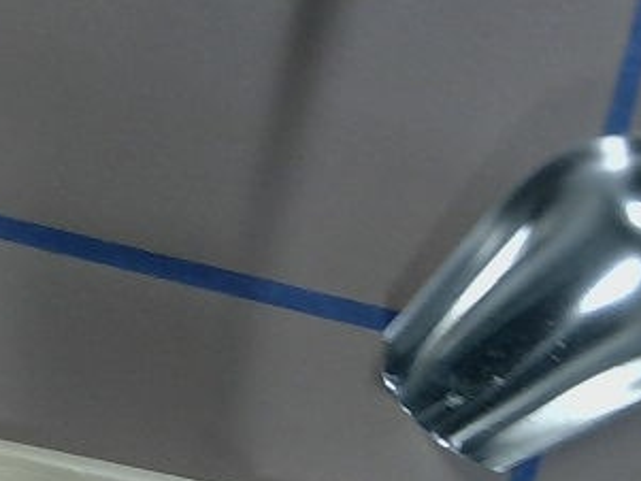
Q1. Judging from the image, how far is the point at (x=67, y=135) from the metal scoop at (x=582, y=292)?
A1. 21.7 cm

Q2. Tell me the distance between the camera and the point at (x=160, y=145).
A2. 40.6 cm

Q3. Please verify whether the lens is less than 82 cm from the point at (x=637, y=224). Answer yes or no.
A3. Yes

